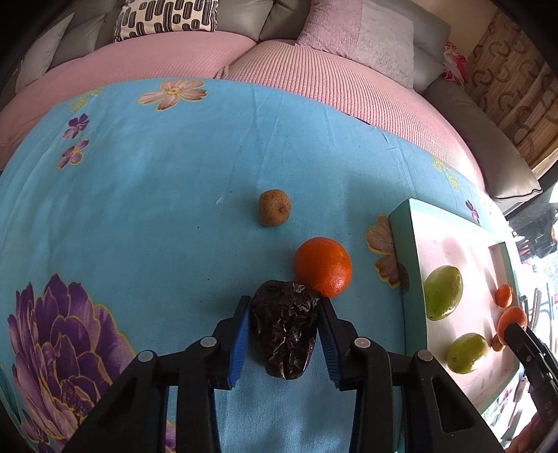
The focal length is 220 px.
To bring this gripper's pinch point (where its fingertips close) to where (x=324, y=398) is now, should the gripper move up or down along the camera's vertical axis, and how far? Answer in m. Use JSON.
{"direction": "down", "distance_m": 0.064}

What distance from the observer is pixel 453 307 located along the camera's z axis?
0.128 meters

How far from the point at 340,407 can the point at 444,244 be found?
0.206 metres

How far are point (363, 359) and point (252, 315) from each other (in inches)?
2.44

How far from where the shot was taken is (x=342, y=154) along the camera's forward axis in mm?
209

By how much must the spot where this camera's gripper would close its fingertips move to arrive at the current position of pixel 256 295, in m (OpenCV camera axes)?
(-0.014, -0.008, -0.017)

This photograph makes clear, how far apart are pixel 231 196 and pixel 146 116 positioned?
150 millimetres

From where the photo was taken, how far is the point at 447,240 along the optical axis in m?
0.204

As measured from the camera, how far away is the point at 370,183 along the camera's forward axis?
0.666ft

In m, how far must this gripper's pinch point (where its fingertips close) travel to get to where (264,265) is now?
0.027

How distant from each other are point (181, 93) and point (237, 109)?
8.2 centimetres

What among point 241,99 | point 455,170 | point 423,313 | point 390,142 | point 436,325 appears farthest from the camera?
point 455,170

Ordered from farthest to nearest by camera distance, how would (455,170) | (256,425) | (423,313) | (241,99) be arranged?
1. (455,170)
2. (241,99)
3. (423,313)
4. (256,425)

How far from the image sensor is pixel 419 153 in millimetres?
277

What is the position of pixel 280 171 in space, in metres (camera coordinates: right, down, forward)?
(-0.002, -0.064, 0.176)

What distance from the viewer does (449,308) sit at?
0.127 m

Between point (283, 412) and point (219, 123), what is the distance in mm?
248

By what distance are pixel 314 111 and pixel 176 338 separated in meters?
0.277

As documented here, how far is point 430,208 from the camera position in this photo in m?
0.174

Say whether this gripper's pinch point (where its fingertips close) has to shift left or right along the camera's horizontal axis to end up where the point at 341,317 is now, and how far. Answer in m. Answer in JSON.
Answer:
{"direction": "right", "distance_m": 0.041}

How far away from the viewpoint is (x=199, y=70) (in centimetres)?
27.5

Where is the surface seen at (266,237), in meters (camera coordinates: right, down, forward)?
(-0.012, -0.006, 0.149)

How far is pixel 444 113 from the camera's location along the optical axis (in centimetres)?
52.5

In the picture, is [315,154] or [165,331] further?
[315,154]

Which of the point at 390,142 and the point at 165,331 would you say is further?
the point at 390,142

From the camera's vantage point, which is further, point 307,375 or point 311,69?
point 311,69

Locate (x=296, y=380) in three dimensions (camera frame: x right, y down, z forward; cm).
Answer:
(0.8, 8.3, 11.3)
